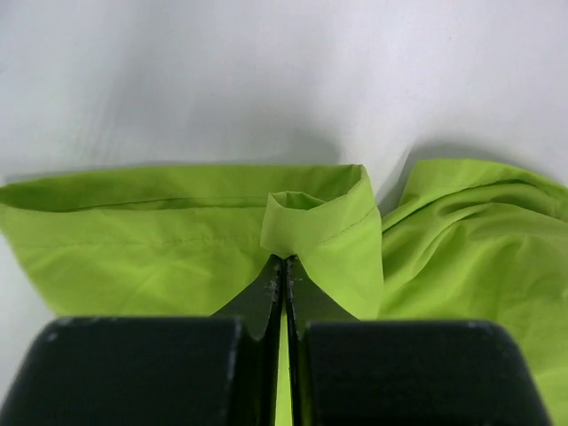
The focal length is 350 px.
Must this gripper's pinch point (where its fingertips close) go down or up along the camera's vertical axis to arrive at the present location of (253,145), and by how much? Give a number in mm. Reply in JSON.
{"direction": "up", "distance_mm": 57}

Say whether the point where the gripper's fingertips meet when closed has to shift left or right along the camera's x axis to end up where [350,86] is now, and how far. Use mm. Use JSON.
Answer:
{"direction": "right", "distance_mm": 39}

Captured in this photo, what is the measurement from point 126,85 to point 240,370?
17.4cm

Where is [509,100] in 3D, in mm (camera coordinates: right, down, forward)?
(148, -75, 229)

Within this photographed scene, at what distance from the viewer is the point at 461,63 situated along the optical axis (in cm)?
21.3

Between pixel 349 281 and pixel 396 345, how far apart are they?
13.4 centimetres

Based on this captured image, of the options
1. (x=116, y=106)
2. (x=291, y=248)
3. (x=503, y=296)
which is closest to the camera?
(x=291, y=248)

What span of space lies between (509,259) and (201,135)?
206 mm

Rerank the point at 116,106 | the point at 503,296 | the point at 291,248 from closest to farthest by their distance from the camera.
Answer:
the point at 291,248 < the point at 116,106 < the point at 503,296

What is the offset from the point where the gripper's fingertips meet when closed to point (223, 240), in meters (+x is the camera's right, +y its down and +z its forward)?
(-0.035, -0.002, 0.051)

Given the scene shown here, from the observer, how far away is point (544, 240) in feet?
0.711

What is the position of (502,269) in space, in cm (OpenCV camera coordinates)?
(14.1, 3.6, 22.4)

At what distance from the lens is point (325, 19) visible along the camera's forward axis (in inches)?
7.34

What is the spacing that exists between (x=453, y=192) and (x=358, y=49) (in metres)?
0.109

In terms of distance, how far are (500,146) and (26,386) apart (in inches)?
10.81

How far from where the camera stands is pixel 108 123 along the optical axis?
176 millimetres

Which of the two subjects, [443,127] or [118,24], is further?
[443,127]

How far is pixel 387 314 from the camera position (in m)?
0.227

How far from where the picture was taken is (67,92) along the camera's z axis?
0.168 meters

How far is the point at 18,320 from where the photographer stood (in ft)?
0.638

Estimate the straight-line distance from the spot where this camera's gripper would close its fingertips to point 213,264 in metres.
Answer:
0.066

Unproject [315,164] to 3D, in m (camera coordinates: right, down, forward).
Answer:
(0.017, -0.029, 0.209)

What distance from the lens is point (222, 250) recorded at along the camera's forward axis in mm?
200

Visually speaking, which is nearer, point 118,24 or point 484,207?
point 118,24

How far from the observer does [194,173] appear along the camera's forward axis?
0.193 m

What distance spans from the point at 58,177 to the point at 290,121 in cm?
12.6

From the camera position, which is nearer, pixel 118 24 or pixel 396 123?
pixel 118 24
